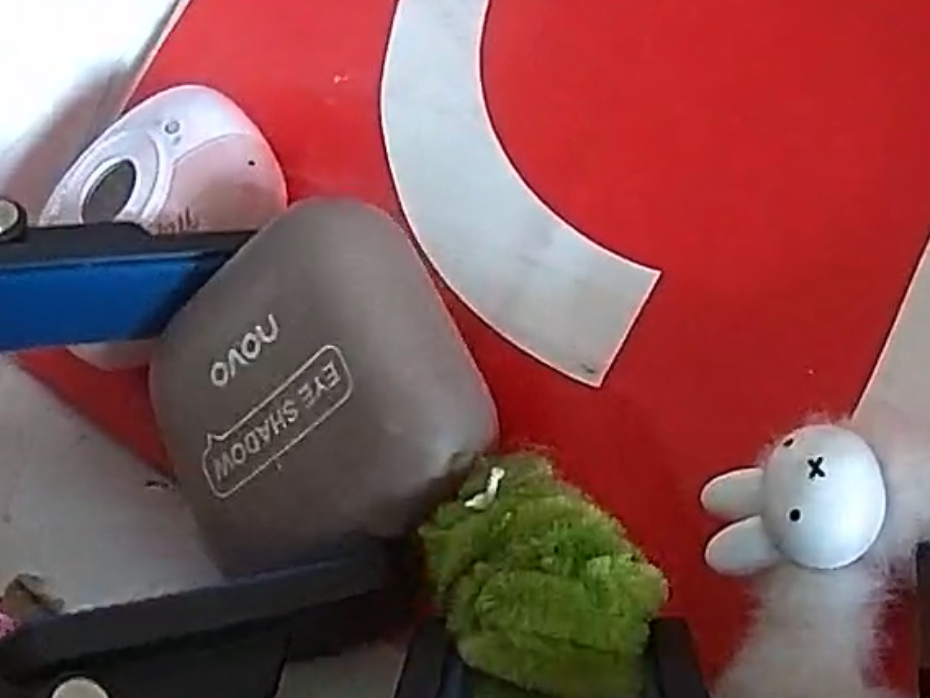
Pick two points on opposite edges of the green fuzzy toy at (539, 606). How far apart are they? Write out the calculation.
Actual size ≈ 2.4 cm
Edges: (474, 678), (617, 523)
Apparent size = √((617 − 474)² + (678 − 523)²) = 211 px
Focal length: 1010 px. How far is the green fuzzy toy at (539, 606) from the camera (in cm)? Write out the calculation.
Depth = focal length × actual size / apparent size = 1010 × 2.4 / 211 = 11.5 cm
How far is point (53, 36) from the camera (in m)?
0.194
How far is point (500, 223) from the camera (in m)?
0.158
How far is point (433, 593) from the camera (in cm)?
11.8
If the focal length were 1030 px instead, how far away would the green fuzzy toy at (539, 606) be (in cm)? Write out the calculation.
Depth = focal length × actual size / apparent size = 1030 × 2.4 / 211 = 11.7 cm
